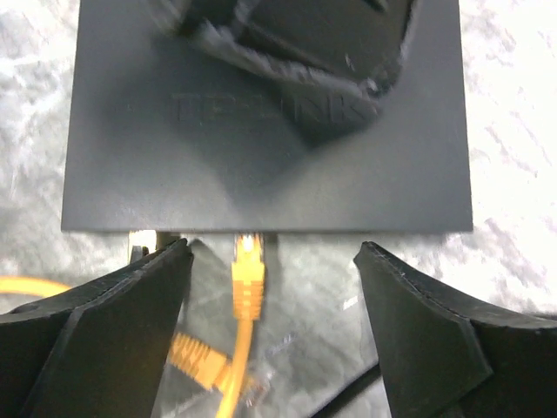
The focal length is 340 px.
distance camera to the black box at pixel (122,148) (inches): 5.3
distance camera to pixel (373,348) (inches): 5.8
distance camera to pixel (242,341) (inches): 5.2
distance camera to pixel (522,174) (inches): 6.2
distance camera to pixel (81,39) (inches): 5.5
